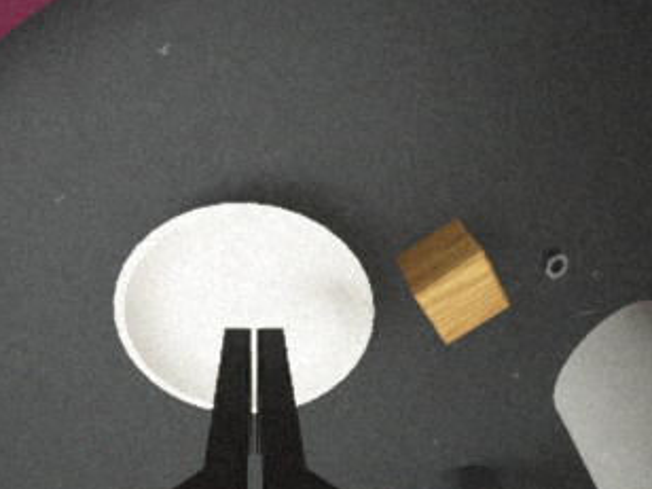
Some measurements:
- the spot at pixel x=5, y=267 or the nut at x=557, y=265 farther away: The nut at x=557, y=265.
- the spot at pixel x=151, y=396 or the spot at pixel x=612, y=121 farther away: The spot at pixel x=151, y=396.
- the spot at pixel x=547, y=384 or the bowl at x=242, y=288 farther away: The spot at pixel x=547, y=384.
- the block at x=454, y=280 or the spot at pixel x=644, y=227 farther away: The spot at pixel x=644, y=227.
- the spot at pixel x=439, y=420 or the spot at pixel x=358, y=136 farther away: The spot at pixel x=439, y=420.
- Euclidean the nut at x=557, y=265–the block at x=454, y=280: 6cm.
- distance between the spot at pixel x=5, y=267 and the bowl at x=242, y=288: 9cm.
